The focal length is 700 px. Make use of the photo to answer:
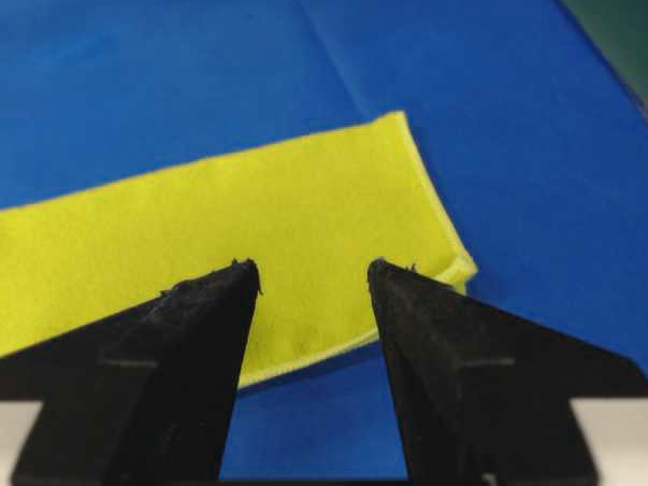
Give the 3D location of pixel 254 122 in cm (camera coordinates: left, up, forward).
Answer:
(4.4, 7.6, 44.2)

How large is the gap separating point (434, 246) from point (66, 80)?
0.904 feet

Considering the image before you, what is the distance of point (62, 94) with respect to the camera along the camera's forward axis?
46.3cm

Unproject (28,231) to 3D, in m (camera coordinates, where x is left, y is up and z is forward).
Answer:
(0.159, 0.006, 0.374)

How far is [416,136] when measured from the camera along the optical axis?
0.43 metres

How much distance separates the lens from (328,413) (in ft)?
1.09

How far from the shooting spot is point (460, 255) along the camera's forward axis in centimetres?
37.0

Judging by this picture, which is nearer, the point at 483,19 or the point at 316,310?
the point at 316,310

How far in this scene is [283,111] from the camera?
0.45 meters

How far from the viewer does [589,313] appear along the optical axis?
35.7 cm

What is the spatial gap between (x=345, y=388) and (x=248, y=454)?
56 millimetres

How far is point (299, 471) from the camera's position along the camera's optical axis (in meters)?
0.32

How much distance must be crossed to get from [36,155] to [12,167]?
0.051ft

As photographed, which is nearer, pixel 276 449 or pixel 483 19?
pixel 276 449

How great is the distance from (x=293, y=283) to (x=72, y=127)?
18.9 cm

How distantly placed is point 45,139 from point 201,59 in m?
0.12

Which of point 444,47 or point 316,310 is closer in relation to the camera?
point 316,310

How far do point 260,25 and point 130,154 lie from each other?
145 millimetres

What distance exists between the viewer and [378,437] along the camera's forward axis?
32.5cm

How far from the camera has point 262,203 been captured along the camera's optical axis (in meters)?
0.40

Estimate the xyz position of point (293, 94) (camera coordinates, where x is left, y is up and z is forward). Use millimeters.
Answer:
(20, 97, 457)
